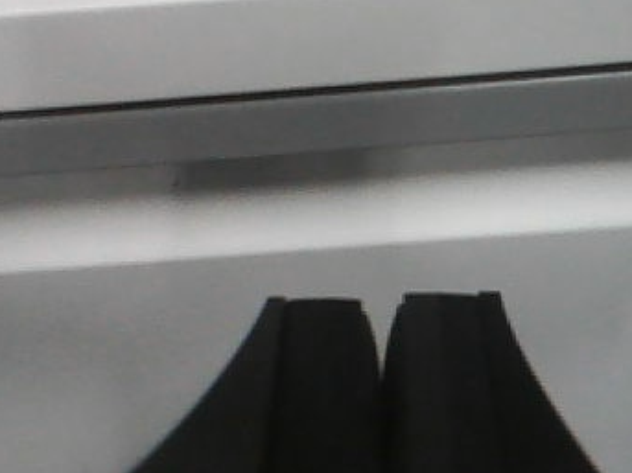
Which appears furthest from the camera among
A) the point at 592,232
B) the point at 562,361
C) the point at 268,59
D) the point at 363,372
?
the point at 562,361

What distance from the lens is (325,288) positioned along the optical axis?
229 millimetres

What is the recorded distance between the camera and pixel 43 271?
230 millimetres

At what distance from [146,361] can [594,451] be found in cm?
12.7

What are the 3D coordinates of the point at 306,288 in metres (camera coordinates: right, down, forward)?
(-0.002, 0.013, 0.229)

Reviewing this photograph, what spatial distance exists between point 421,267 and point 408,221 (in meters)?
0.012

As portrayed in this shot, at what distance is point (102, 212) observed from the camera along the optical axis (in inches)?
9.00

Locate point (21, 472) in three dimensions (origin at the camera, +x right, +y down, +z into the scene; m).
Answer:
(-0.085, 0.068, 0.283)

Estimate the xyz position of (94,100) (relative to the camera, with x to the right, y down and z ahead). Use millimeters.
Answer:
(-47, -29, 196)

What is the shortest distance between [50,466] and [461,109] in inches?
6.55

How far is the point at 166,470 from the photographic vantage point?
82 mm

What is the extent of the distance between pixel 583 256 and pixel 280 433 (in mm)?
151

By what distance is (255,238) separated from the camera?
225 millimetres

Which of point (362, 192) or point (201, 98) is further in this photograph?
point (362, 192)

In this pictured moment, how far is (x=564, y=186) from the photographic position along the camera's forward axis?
0.219 metres

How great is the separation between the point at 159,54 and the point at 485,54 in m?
0.068

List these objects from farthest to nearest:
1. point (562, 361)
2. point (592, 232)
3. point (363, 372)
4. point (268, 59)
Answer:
point (562, 361) > point (592, 232) > point (268, 59) > point (363, 372)

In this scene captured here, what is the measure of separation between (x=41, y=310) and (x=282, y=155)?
73 millimetres

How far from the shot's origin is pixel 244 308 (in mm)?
236

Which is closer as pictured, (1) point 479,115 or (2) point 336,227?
(1) point 479,115

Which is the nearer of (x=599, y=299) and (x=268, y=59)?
(x=268, y=59)

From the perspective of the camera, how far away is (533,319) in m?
0.234

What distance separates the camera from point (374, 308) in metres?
0.230
